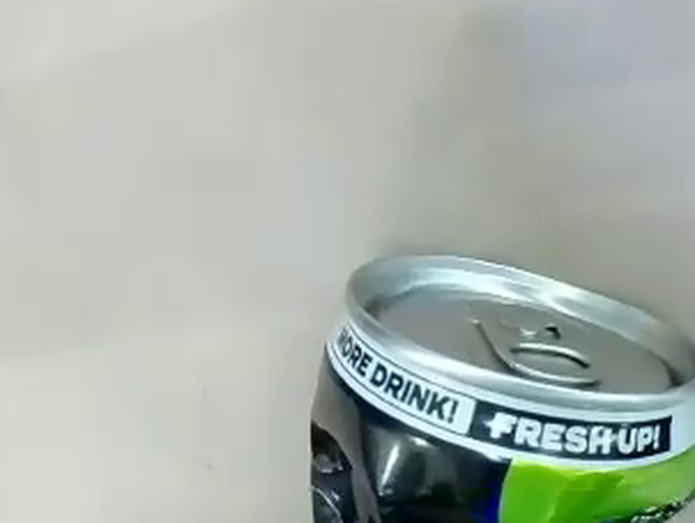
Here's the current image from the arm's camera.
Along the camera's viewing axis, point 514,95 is 5 in out.
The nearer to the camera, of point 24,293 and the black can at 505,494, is the black can at 505,494.
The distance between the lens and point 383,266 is 5 in.
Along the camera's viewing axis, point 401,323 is 5 in out.
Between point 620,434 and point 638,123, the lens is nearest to point 620,434.
